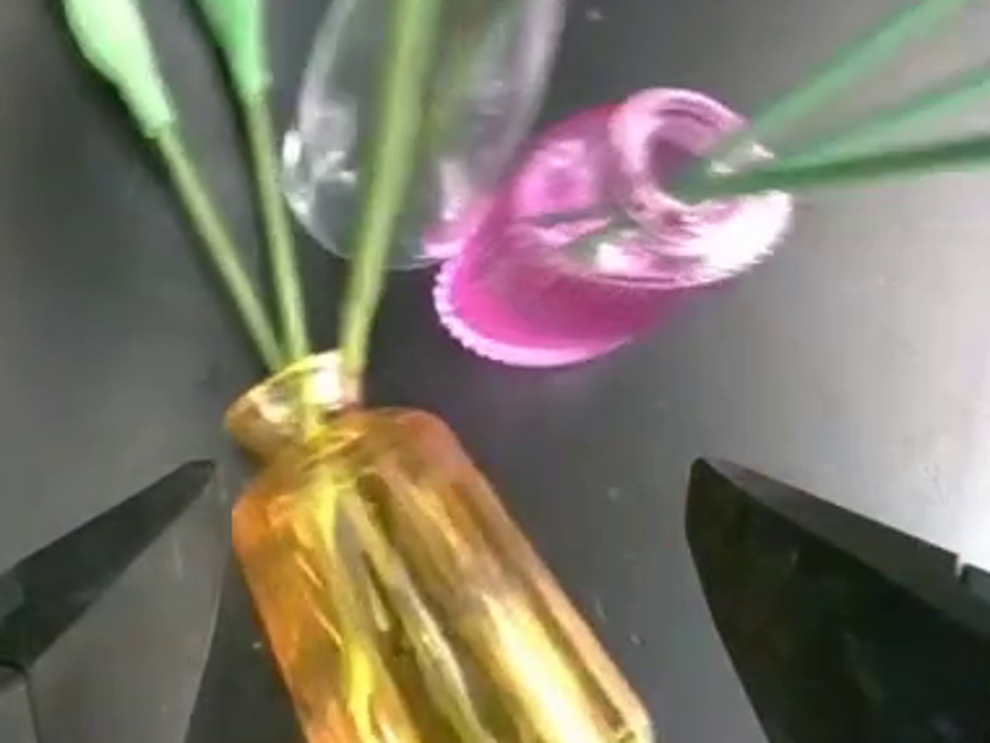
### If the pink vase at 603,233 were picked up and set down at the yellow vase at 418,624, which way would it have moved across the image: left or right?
Left

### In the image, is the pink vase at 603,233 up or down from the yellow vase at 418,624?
Up

